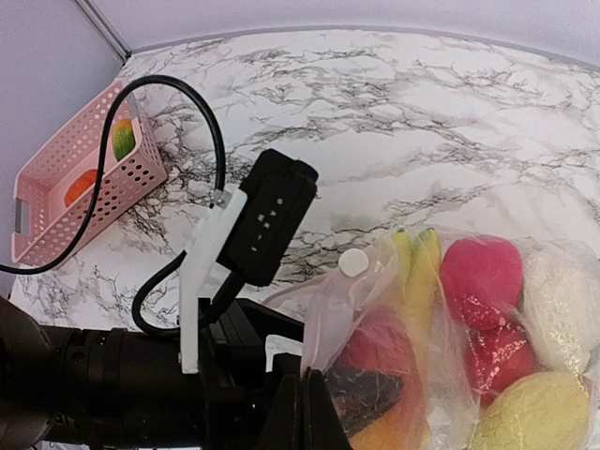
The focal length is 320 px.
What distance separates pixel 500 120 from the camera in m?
0.342

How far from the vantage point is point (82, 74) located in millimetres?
613

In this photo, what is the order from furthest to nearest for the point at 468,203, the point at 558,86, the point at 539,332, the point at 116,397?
the point at 558,86, the point at 468,203, the point at 539,332, the point at 116,397

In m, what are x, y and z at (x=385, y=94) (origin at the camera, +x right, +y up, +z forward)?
(0.125, 0.173, 0.400)

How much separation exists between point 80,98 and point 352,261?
0.780m

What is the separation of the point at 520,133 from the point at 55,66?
88.6cm

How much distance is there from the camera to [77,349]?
0.104m

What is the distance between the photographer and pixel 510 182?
1.018 feet

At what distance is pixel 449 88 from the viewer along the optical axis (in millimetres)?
380

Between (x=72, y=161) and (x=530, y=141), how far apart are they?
74.0 centimetres

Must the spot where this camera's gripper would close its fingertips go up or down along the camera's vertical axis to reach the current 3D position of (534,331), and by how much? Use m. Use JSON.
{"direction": "down", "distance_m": 0.024}

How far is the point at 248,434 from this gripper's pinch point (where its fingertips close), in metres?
0.035

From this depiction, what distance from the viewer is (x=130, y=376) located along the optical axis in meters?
0.104

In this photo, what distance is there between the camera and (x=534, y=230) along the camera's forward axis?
11.16 inches

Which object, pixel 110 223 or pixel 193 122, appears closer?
pixel 110 223

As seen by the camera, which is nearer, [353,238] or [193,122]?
[353,238]

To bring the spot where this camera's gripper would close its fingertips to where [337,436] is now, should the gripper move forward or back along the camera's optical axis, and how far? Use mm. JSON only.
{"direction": "back", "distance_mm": 34}

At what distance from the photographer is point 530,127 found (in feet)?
1.075

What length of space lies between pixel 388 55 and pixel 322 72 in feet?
0.348

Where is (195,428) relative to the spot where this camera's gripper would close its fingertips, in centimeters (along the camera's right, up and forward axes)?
(-4.1, -3.0, 1.1)

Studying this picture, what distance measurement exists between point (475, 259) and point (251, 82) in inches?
16.36

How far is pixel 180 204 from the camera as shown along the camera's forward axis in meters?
0.414

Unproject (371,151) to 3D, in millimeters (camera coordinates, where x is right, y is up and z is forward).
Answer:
(94, 84, 371)

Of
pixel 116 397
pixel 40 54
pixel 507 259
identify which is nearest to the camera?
pixel 116 397

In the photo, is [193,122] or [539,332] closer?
[539,332]

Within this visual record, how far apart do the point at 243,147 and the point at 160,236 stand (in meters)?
0.162

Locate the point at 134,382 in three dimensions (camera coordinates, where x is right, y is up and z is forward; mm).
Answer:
(-61, -61, 103)
